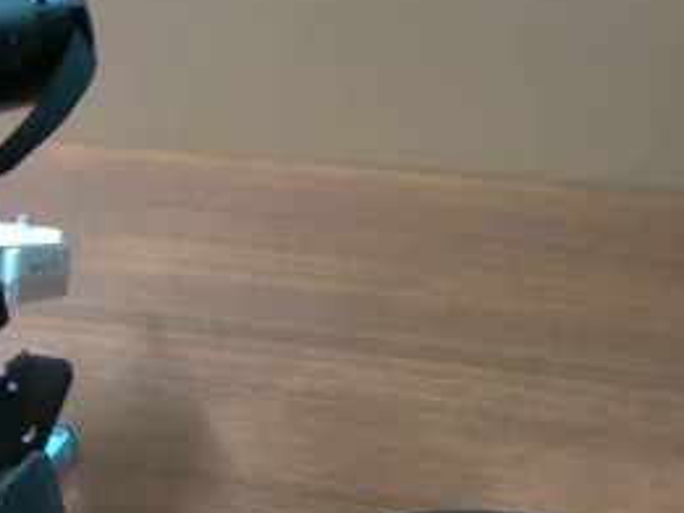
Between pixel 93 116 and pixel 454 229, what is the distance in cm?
31.5

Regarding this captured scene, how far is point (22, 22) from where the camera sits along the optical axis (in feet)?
0.939

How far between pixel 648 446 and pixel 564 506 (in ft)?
0.185

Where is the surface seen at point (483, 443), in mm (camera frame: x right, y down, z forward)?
(65, 84, 382)

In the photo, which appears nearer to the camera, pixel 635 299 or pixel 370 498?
pixel 370 498

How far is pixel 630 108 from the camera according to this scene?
1.929 feet

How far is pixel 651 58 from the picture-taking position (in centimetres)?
56.7

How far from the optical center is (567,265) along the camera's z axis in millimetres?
518

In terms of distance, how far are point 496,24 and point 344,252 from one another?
0.647ft

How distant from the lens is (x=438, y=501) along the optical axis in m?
0.354

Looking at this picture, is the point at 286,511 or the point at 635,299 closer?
the point at 286,511

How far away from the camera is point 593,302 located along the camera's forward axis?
0.480 metres

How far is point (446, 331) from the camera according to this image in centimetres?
46.0

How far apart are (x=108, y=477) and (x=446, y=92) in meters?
0.364

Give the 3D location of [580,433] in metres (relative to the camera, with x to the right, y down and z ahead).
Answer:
(0.110, 0.081, 0.383)

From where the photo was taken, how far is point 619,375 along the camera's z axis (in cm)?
41.8

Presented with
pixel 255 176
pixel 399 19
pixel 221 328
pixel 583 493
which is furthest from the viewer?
pixel 255 176

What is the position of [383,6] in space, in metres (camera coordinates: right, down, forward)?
(0.031, -0.178, 0.598)

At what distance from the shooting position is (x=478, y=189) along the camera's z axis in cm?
62.0

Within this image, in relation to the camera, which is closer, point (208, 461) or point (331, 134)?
point (208, 461)

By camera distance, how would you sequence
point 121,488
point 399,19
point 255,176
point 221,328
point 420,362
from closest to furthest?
point 121,488, point 420,362, point 221,328, point 399,19, point 255,176

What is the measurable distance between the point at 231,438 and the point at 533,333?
0.166 meters

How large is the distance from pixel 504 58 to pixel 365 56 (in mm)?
102
